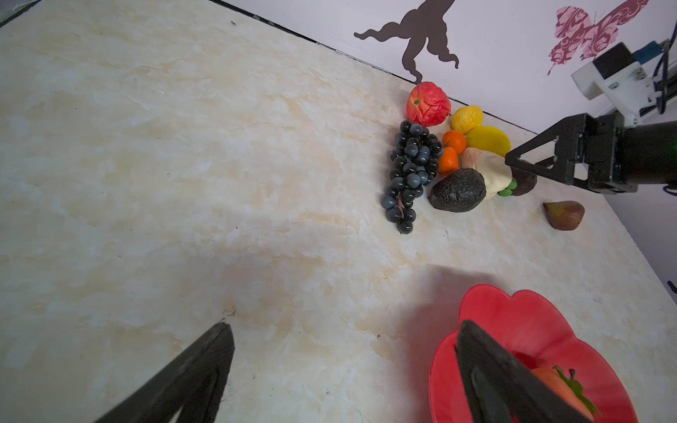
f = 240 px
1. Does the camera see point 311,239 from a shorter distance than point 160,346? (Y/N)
N
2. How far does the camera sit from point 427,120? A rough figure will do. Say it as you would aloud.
Four hundred eight millimetres
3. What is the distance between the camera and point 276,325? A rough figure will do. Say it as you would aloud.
Two hundred ten millimetres
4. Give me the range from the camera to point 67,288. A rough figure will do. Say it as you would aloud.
One hundred seventy-four millimetres
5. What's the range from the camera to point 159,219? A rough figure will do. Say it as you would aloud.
Two hundred seventeen millimetres
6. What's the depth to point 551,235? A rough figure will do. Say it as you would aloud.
Four hundred thirty-two millimetres
